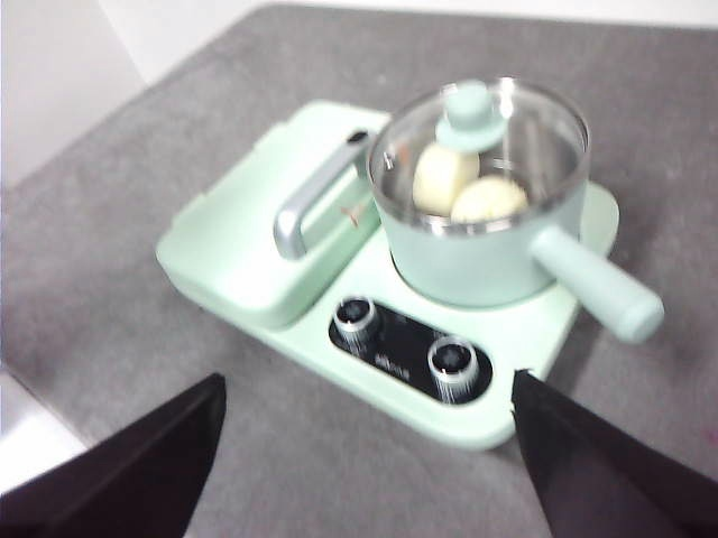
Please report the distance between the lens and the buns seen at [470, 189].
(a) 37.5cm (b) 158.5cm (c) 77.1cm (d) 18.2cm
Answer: a
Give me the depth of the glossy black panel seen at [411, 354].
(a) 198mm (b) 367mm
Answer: b
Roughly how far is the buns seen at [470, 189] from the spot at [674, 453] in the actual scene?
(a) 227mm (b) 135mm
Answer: a
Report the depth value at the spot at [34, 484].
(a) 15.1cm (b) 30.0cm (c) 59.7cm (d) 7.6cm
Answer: d
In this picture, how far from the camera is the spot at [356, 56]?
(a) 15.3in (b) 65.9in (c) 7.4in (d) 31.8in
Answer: d
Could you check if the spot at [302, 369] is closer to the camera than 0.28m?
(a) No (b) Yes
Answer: a
